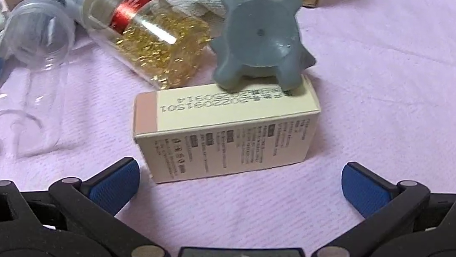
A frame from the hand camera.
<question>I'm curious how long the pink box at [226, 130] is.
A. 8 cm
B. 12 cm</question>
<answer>A</answer>
